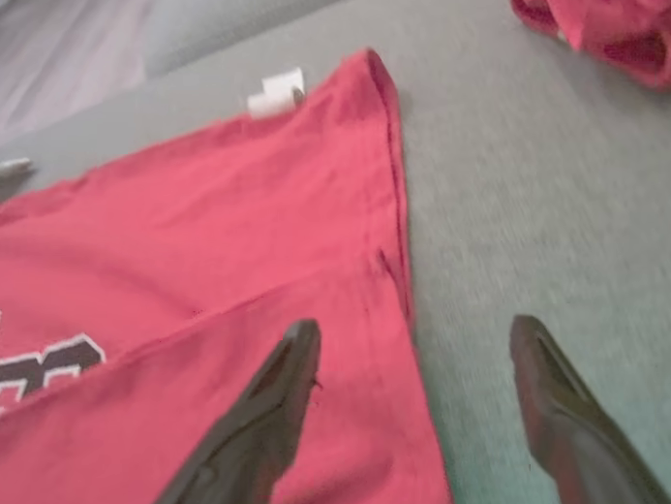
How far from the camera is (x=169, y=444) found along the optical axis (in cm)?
17.6

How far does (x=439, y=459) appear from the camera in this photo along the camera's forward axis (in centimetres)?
13.6

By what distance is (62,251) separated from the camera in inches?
10.92

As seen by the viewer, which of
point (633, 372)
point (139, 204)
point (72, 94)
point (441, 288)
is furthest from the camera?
point (72, 94)

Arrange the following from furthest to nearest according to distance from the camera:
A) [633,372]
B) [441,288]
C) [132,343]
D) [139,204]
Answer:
[139,204], [132,343], [441,288], [633,372]

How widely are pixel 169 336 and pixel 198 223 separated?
70 millimetres

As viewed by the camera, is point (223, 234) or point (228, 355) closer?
point (228, 355)

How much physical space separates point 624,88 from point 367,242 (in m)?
0.13

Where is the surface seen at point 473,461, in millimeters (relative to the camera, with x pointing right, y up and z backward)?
(43, -66, -141)

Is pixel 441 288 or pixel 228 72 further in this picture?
pixel 228 72

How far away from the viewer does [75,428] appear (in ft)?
0.64

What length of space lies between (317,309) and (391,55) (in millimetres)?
177

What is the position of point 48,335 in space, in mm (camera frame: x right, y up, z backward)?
(-135, -41, -244)

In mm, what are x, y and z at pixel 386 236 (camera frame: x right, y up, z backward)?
(21, 6, -195)

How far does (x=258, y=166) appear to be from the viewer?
25.0cm

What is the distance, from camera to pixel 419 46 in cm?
28.2

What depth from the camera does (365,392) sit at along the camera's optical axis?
0.15m

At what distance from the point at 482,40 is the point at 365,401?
210 mm

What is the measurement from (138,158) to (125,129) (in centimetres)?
7.6

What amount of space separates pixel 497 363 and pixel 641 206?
8.1 centimetres

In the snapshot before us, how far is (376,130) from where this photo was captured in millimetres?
238

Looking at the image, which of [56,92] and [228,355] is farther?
[56,92]

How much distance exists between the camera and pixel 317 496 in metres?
0.15
